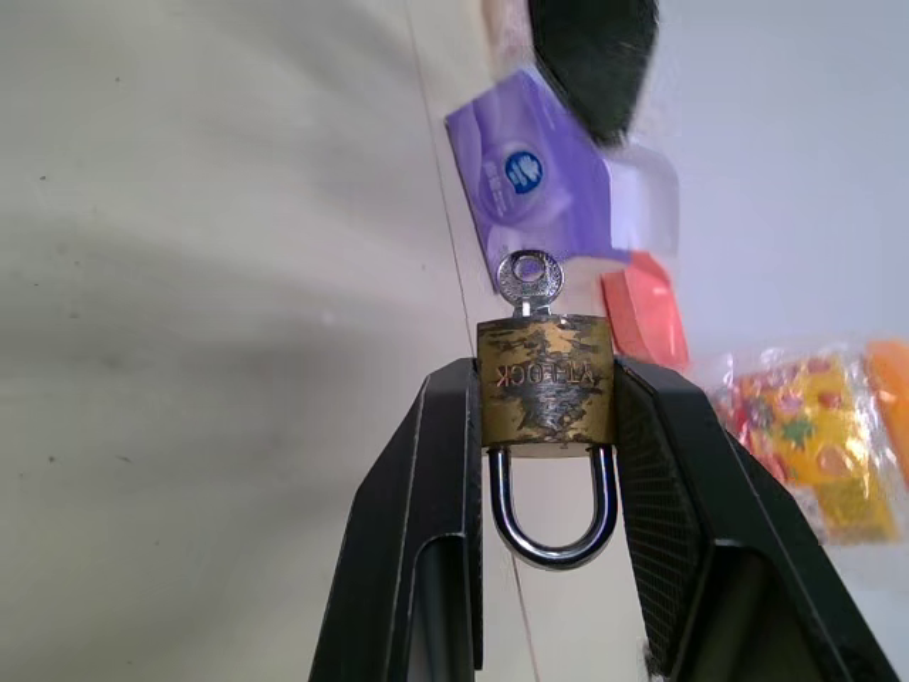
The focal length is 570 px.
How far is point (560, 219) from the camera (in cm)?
34.0
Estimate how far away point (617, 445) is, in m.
0.09
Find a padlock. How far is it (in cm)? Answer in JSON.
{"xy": [544, 363], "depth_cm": 9.0}
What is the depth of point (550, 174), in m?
0.34
